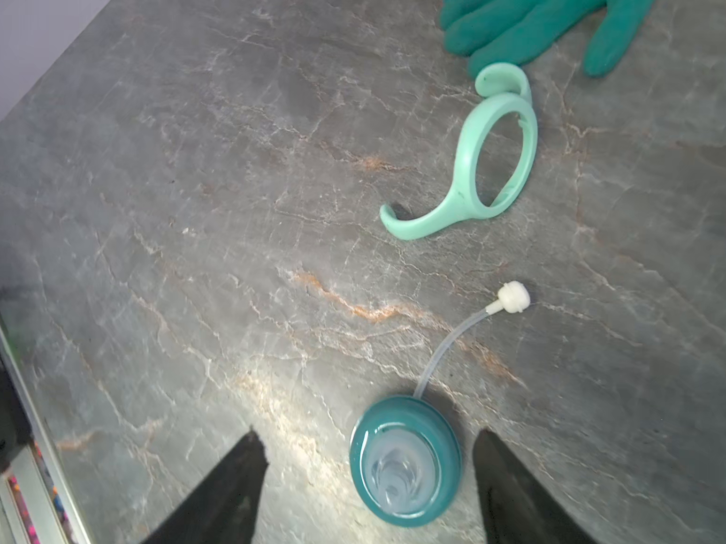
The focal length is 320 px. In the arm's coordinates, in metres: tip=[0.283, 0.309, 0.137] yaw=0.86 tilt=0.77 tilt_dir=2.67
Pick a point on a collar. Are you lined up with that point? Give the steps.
Collar: pixel (404, 463)
Spot straight below the gripper: (404, 413)
Error right in the picture ≈ 0.000 m
Error up in the picture ≈ -0.024 m
Picture right, in the arm's axes = (cos(yaw), sin(yaw)) = (cos(0.86), sin(0.86)) = (0.652, 0.758)
Picture up, in the arm's axes = (-sin(yaw), cos(yaw)) = (-0.758, 0.652)
Move = error right × picture right + error up × picture up = 0.000 × (0.652, 0.758) + (-0.024) × (-0.758, 0.652) = (0.018, -0.016) m
Target = tip + move = (0.283, 0.309) + (0.018, -0.016) = (0.301, 0.293) m
Distance to move = √(0.018² + (-0.016)²) = 0.024 m
Lined up (within 0.02 m)? 0.024 ≥ 0.02, so no
